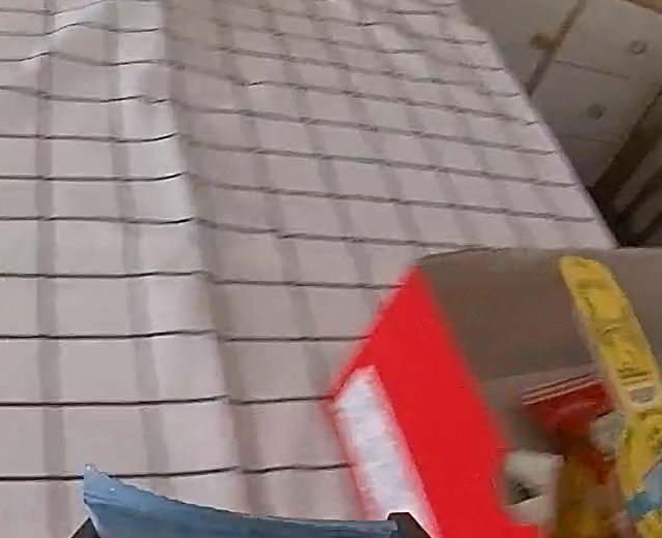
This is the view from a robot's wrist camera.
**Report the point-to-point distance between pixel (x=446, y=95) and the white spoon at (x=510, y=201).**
I'd need a view that shows the white spoon, and this one doesn't.

**Please tell me whether pixel (x=175, y=379) or pixel (x=293, y=71) is farther from the camera.**
pixel (x=293, y=71)

